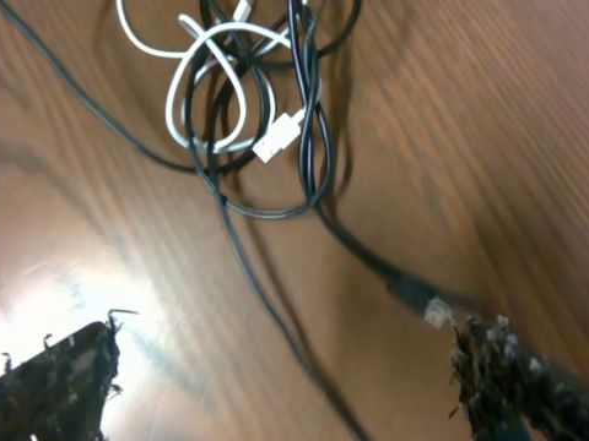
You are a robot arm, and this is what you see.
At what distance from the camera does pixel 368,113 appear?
10.6 in
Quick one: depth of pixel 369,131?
10.5 in
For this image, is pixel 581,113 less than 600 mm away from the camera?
yes
